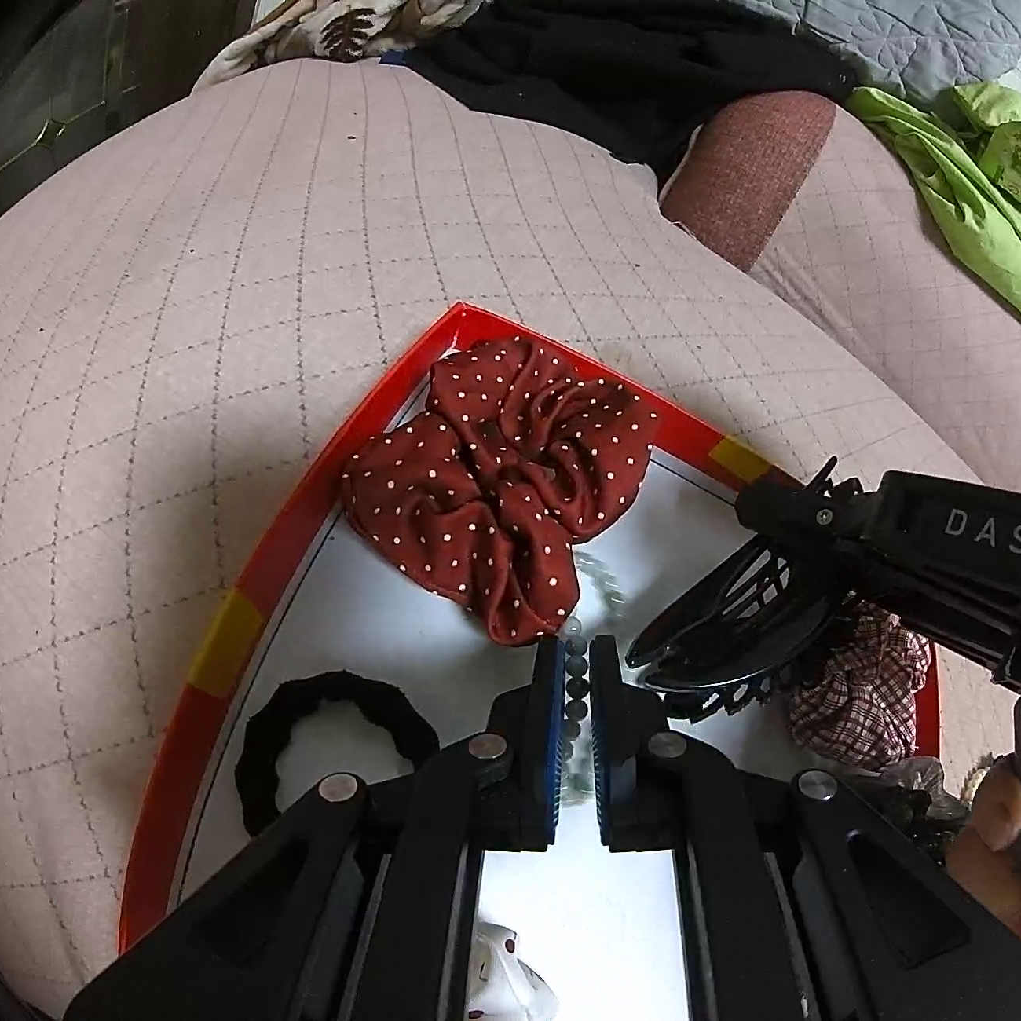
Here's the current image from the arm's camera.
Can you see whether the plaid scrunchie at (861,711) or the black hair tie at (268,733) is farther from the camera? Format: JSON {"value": "plaid scrunchie"}
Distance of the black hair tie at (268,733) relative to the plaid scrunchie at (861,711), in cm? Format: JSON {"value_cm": 19.4}
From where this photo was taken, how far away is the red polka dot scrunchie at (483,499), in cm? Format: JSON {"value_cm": 12.3}
